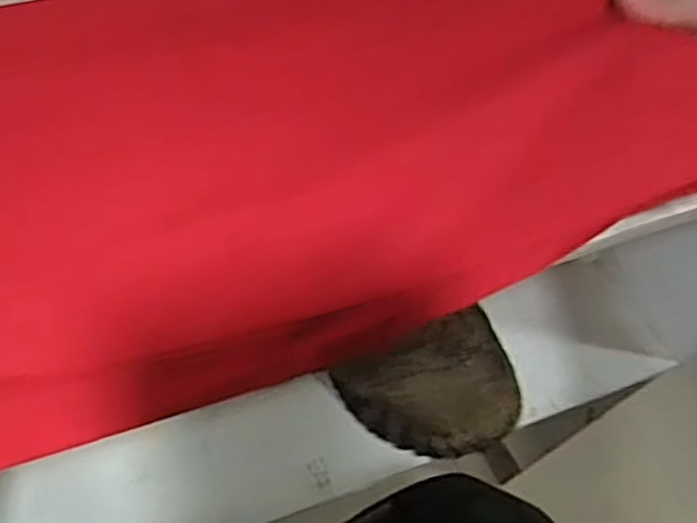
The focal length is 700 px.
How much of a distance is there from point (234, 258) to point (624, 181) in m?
0.20

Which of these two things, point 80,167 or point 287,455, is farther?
point 287,455

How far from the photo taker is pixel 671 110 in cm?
38.5

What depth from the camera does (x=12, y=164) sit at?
1.300ft

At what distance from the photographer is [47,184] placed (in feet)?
1.30

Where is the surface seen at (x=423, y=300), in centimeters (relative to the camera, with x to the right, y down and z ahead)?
(3.3, 1.8, 36.5)

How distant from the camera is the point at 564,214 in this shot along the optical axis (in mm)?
379

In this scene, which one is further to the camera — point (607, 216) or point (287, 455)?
point (287, 455)

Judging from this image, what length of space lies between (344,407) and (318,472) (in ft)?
0.27

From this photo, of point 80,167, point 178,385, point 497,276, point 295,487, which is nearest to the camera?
point 178,385

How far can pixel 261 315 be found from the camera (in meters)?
0.35

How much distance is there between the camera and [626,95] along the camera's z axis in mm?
398

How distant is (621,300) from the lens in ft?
3.48

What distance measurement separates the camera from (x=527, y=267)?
370 mm

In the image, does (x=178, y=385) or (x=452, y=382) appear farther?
(x=452, y=382)

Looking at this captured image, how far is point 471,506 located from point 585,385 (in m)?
0.52

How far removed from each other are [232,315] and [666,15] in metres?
0.29

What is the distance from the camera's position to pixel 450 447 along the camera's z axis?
89.7 cm

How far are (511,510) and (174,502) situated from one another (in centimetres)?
41.7

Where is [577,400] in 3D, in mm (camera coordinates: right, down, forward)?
(272, 170, 997)

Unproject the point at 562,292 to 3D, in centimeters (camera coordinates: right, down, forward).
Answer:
(26.5, 3.5, 102.0)

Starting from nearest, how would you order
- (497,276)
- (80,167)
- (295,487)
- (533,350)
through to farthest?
(497,276)
(80,167)
(295,487)
(533,350)

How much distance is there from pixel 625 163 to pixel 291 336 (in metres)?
0.18
